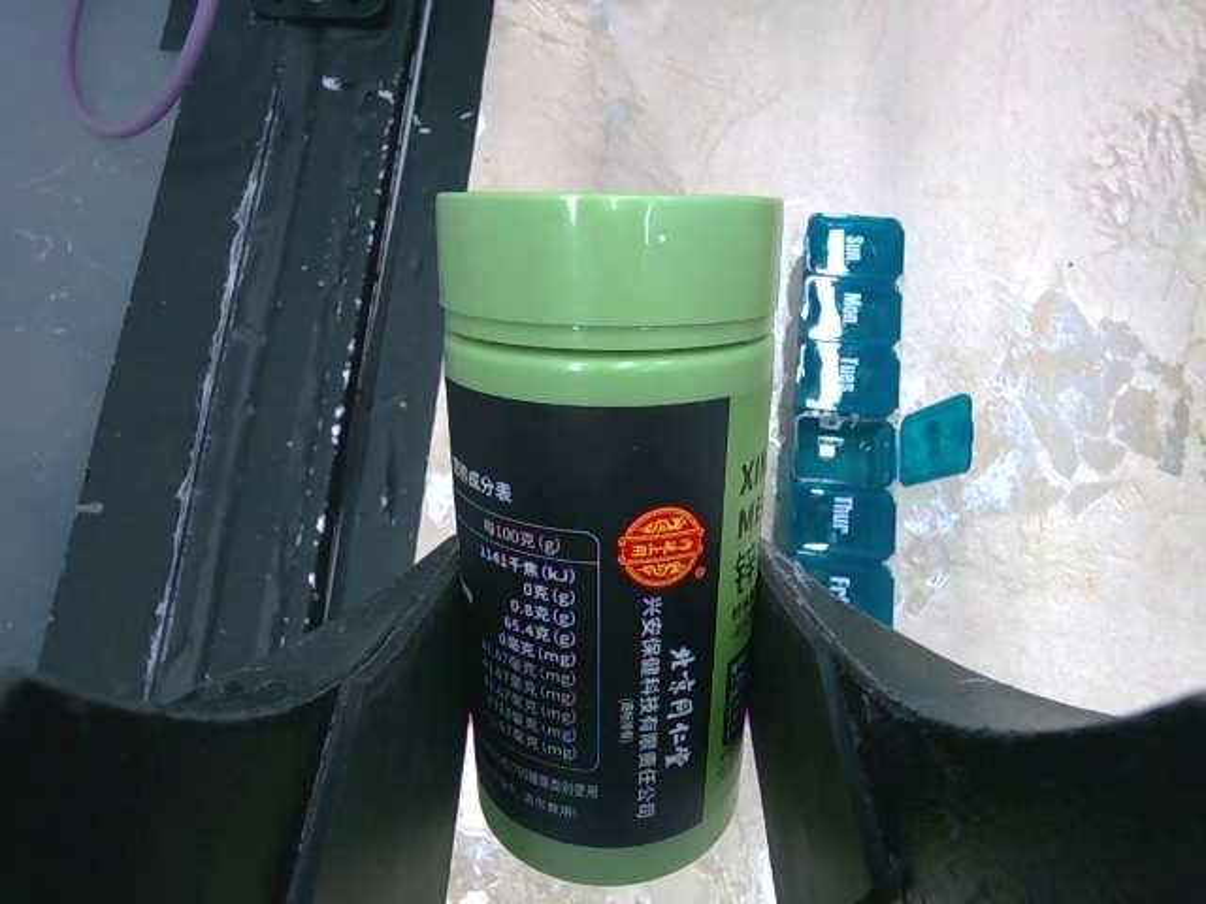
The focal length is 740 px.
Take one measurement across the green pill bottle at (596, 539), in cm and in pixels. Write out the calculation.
True span ≈ 4.5 cm
Endpoints: (458, 539), (758, 539)
Span in pixels = 758 - 458 = 300 px
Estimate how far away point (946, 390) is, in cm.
31.1
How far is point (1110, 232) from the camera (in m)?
0.322
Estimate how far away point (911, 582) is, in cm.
29.5
